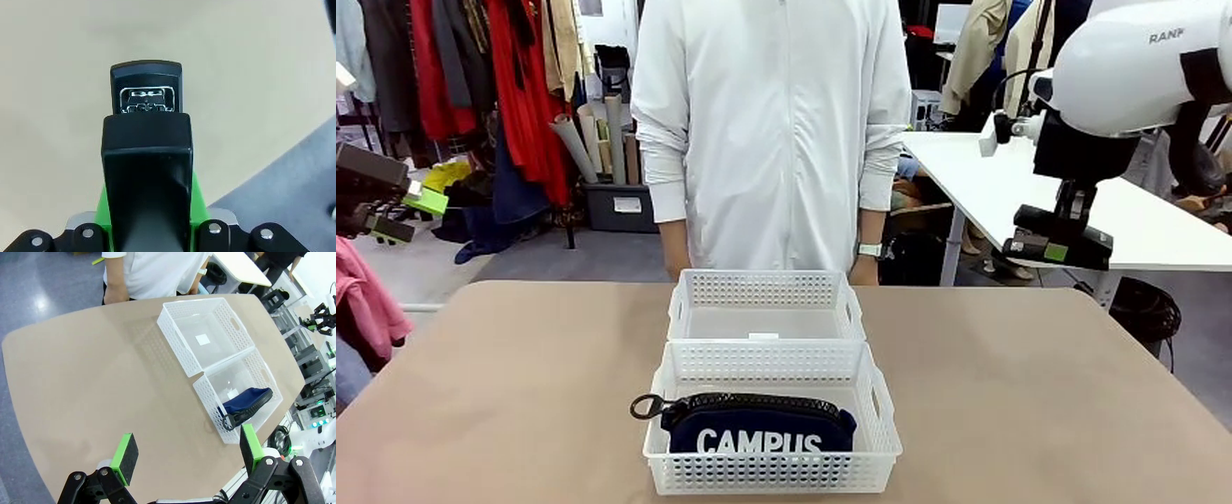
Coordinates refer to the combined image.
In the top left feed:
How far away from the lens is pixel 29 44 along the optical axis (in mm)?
336

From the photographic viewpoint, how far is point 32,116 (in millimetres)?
369

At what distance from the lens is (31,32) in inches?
13.04

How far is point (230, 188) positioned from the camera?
0.504 meters

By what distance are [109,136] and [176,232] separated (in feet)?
0.135

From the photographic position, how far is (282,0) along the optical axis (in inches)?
15.98

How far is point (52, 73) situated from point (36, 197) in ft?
0.550

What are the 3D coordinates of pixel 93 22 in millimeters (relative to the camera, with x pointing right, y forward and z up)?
(-80, 349, 111)

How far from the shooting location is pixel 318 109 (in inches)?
19.74

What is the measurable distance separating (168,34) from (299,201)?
186.2 centimetres

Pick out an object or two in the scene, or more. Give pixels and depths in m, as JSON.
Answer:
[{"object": "stapler", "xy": [147, 137], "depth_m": 0.090}]

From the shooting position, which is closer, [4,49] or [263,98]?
[4,49]

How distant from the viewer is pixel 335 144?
1.874m

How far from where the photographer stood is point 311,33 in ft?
1.446

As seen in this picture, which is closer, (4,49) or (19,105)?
(4,49)

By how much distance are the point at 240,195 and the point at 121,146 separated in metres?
1.768

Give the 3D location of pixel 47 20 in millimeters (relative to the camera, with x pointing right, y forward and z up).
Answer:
(-128, 332, 111)

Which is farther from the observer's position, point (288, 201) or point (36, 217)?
point (288, 201)
